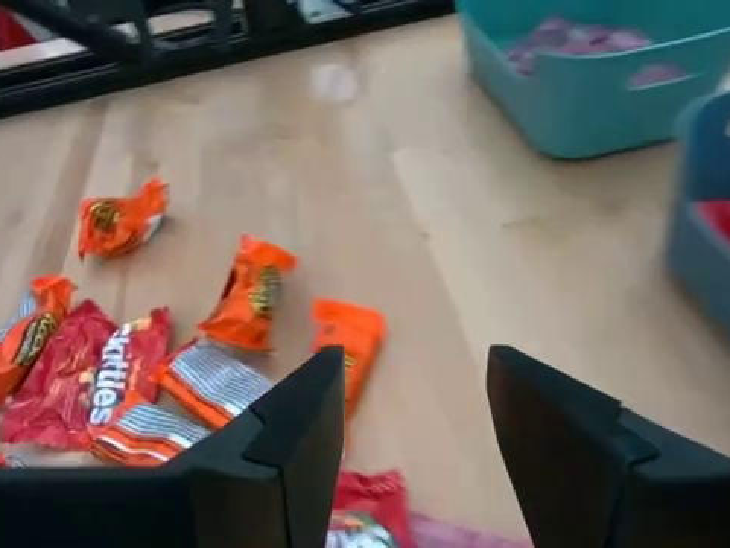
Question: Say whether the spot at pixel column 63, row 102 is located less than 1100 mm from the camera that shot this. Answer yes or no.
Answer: yes

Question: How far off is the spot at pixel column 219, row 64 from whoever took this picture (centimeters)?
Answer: 50.4 cm

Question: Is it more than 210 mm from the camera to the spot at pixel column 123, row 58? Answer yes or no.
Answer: yes

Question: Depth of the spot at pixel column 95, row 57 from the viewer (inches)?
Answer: 19.6 in

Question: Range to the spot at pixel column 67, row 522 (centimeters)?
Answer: 3.6 cm

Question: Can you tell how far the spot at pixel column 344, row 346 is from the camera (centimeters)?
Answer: 23.7 cm

